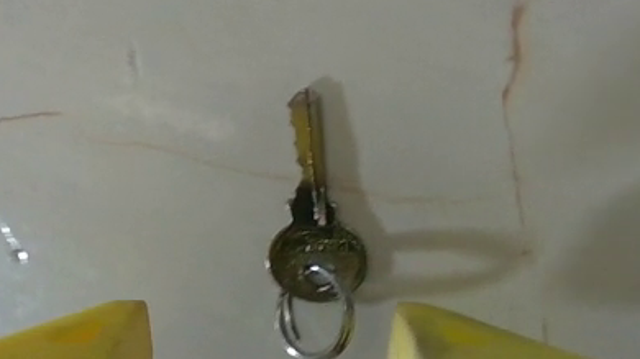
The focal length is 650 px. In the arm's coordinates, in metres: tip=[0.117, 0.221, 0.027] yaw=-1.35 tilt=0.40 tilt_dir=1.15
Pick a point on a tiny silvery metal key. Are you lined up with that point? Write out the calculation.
Tiny silvery metal key: at (319, 259)
Going straight down, the gripper lands at: (293, 295)
Gap right in the picture ≈ 0.004 m
Gap up in the picture ≈ 0.007 m
Picture right, in the arm's axes = (cos(yaw), sin(yaw)) = (cos(-1.35), sin(-1.35)) = (0.219, -0.976)
Picture up, in the arm's axes = (-sin(yaw), cos(yaw)) = (0.976, 0.219)
Move = gap right × picture right + gap up × picture up = 0.004 × (0.219, -0.976) + 0.007 × (0.976, 0.219) = (0.008, -0.002) m
Goal = tip + move = (0.117, 0.221) + (0.008, -0.002) = (0.125, 0.219) m
Length of the move = √(0.008² + (-0.002)²) = 0.008 m
Lined up (within 0.02 m)? 0.008 < 0.02, so yes
